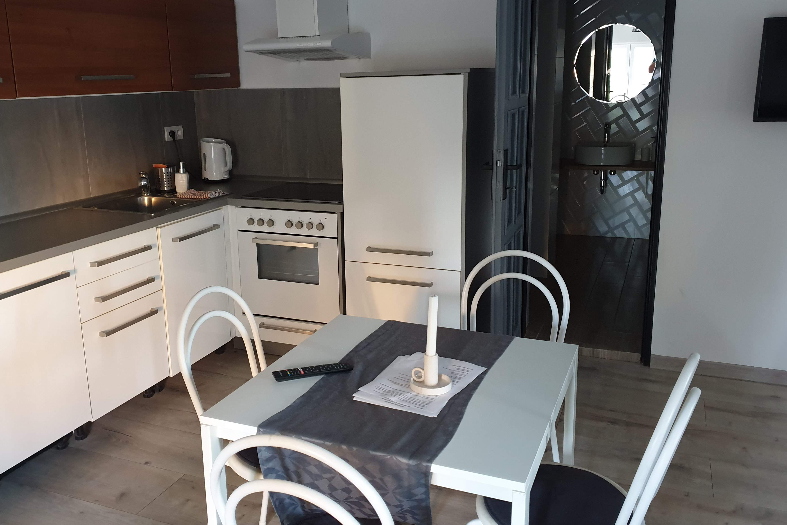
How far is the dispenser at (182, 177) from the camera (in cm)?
385.7
